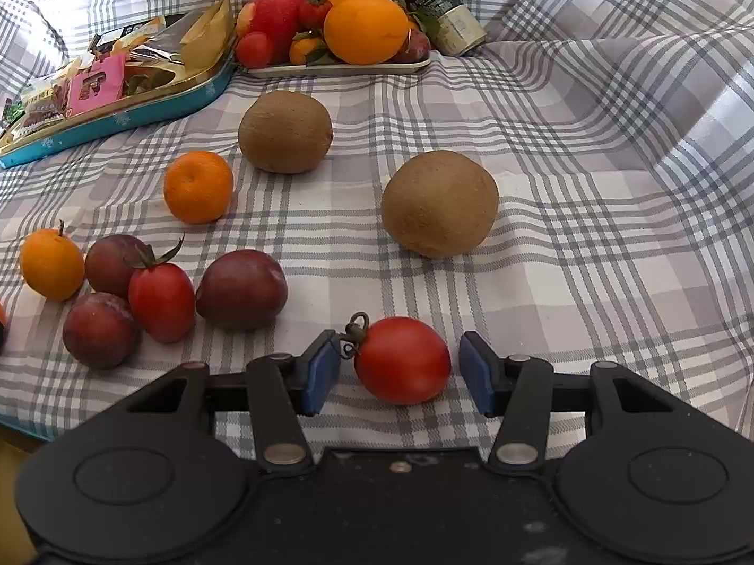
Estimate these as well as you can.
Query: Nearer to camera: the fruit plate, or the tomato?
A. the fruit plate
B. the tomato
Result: B
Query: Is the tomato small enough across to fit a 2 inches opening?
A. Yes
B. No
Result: A
